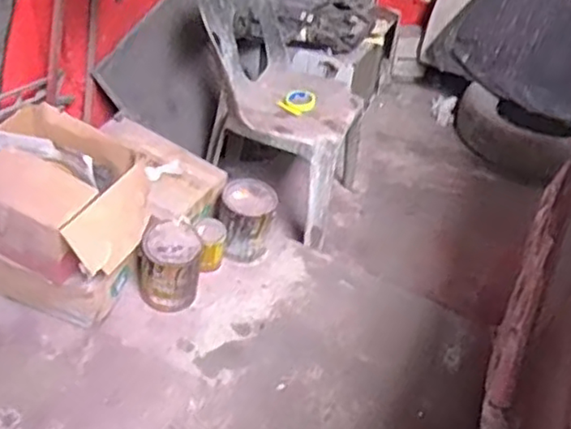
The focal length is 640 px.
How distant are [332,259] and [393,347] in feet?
1.144

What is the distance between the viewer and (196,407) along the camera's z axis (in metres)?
1.589

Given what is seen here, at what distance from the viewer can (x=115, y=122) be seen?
205.4cm

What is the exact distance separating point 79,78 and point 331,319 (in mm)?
1109

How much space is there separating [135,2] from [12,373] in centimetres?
124.1

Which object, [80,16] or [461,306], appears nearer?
[80,16]

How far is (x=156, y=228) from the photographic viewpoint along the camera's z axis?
5.559ft

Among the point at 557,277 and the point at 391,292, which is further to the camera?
the point at 391,292

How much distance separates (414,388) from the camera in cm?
177.3

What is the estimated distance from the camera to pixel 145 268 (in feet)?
5.601

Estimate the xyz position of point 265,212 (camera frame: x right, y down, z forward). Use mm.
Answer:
(-60, -7, 1897)

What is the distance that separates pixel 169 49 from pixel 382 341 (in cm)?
124.3

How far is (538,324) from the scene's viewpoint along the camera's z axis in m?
1.316

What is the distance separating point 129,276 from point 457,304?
1069mm

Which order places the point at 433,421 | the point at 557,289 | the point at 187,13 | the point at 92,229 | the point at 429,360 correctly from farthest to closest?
the point at 187,13, the point at 429,360, the point at 433,421, the point at 92,229, the point at 557,289

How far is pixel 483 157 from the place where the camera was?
2.735 m

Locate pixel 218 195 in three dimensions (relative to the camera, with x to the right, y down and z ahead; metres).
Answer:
(-0.211, -0.061, 1.997)

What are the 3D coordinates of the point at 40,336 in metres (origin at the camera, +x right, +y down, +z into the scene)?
(-0.650, 0.326, 1.659)

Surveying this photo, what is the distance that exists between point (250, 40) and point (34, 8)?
2.938ft

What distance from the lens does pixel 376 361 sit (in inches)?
72.14

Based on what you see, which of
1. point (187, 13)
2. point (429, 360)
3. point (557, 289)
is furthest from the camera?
point (187, 13)

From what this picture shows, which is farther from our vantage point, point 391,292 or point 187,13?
point 187,13

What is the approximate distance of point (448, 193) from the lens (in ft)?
8.273
